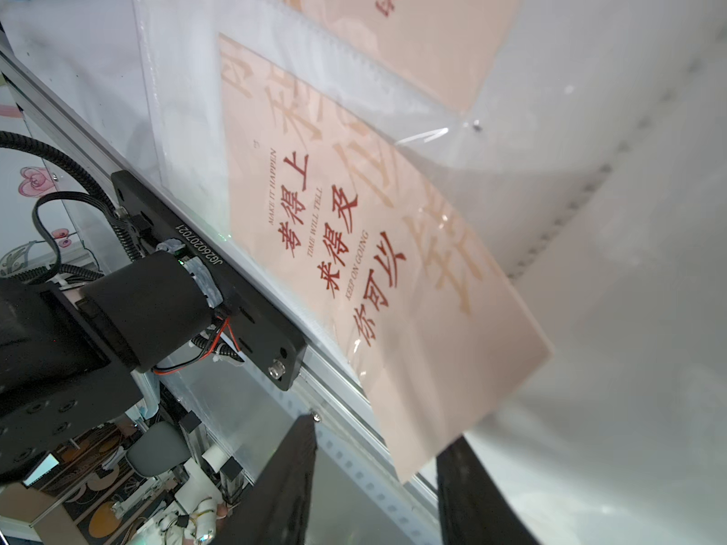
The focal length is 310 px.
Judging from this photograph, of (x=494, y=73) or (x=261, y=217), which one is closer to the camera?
(x=494, y=73)

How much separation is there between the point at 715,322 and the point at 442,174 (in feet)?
0.222

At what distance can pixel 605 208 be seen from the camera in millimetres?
65

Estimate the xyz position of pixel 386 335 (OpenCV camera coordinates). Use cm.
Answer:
(0.8, 2.0, 10.7)

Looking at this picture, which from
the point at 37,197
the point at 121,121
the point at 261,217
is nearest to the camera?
the point at 261,217

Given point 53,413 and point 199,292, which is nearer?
point 53,413

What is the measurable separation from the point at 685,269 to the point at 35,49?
15.21 inches

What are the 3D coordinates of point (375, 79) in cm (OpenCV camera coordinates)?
(0.3, -4.8, 8.0)

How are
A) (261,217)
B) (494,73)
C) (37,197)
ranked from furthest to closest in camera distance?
(37,197) → (261,217) → (494,73)

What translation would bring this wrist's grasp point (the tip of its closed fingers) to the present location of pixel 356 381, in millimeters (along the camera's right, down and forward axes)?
(-7, 13, 86)

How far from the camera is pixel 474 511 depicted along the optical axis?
0.065 metres

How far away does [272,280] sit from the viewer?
175 millimetres

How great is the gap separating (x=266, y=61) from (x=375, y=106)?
0.045m

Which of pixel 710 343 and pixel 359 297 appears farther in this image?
pixel 359 297

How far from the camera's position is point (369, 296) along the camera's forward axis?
0.355ft

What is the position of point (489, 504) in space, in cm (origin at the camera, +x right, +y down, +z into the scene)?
(2.6, 4.4, 6.4)

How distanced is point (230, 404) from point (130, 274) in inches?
9.97

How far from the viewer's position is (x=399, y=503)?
228 millimetres

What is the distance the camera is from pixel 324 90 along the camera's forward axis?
9.1 centimetres

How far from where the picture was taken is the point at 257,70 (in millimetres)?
104

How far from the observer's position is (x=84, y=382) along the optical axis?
151 millimetres

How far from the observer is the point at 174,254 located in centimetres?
20.3

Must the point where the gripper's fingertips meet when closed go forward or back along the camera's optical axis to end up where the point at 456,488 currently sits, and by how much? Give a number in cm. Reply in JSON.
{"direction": "back", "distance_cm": 2.3}

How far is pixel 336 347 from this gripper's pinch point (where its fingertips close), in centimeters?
8.2

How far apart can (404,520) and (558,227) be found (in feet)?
0.819

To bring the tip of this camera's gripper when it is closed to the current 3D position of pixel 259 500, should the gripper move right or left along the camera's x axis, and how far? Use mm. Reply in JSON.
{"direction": "left", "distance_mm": 25}

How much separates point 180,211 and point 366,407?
0.563 ft
